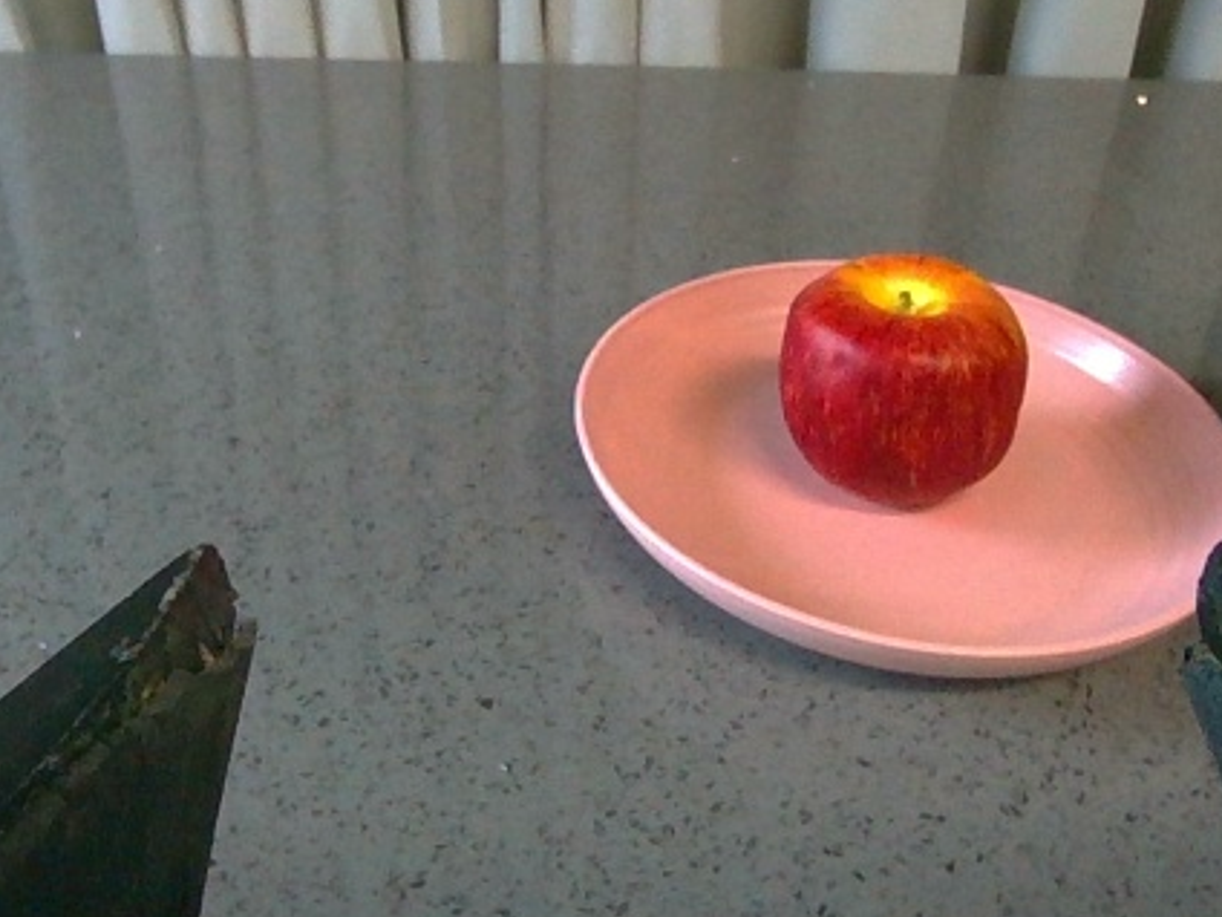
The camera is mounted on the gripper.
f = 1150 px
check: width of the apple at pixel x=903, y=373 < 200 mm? yes
